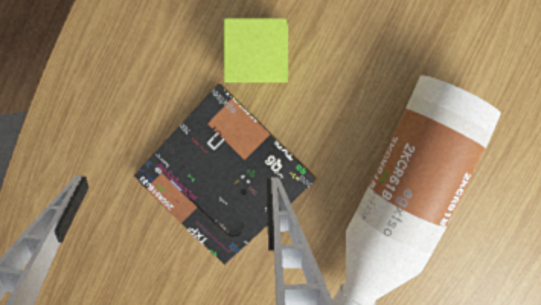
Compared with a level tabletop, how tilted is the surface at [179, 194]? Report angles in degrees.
roughly 1 deg

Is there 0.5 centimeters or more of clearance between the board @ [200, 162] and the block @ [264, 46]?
yep

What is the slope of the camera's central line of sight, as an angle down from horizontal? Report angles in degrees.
roughly 80 deg

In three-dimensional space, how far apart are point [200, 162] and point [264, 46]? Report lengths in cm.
roughly 10.0 centimeters

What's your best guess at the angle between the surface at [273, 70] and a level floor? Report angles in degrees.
roughly 0 deg

